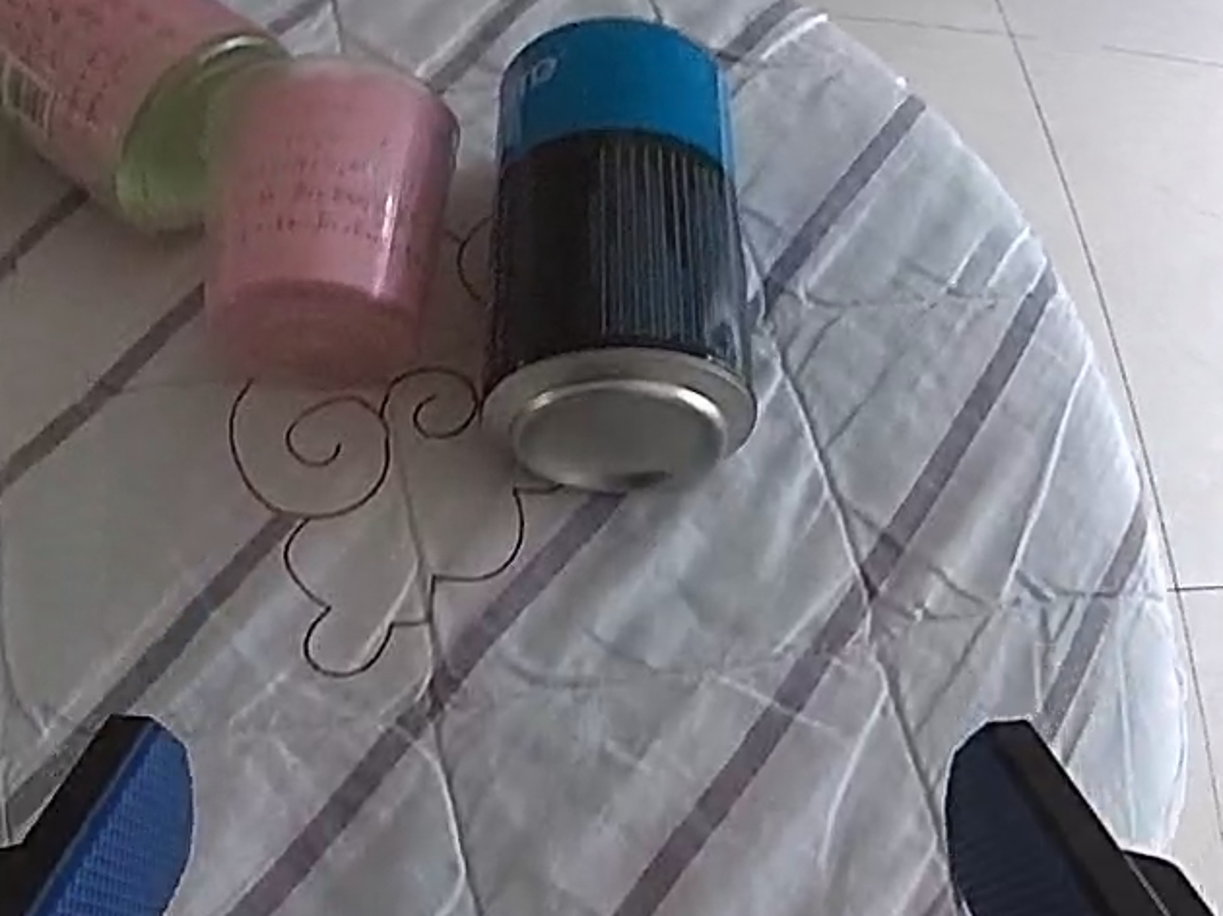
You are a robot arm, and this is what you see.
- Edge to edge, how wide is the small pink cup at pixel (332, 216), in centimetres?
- ~5.8 cm
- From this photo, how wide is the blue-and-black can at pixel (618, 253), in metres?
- ~0.062 m
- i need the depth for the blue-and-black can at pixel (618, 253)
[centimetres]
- ~27.1 cm
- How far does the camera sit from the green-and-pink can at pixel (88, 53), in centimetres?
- ~29.3 cm
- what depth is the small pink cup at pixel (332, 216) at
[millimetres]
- ~279 mm
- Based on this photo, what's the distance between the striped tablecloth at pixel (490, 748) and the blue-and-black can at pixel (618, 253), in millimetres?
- ~118 mm
